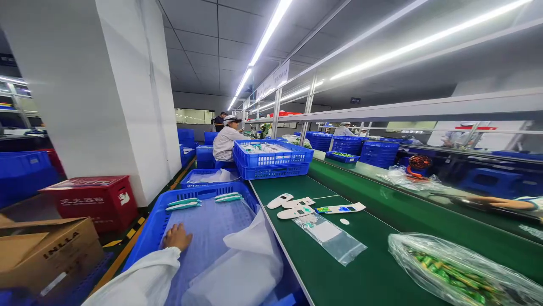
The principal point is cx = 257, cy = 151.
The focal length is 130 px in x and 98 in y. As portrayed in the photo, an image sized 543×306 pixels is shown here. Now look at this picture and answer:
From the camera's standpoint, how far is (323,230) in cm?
35.7

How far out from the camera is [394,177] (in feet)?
2.15

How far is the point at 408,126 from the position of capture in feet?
4.68

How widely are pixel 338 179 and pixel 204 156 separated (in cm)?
108.1

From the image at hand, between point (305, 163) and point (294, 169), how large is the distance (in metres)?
0.07

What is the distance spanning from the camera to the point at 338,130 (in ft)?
5.63

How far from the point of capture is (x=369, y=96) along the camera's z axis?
1.47m

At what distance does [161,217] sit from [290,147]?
2.464 feet

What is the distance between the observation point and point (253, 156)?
568mm

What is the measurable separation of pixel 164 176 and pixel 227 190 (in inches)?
21.75

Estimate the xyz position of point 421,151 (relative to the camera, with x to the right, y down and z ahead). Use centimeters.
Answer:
(158.8, -0.3, 126.7)

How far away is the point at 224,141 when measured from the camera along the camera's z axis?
3.655ft

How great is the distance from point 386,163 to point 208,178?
1724 millimetres

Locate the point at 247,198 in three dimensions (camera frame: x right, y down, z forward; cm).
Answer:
(-4.9, 28.4, 59.6)

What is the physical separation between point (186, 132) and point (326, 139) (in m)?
1.88

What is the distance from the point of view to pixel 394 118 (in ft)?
5.09

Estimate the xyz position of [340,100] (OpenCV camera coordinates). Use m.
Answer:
(1.155, -0.951, 1.832)

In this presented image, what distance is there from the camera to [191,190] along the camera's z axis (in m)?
0.55
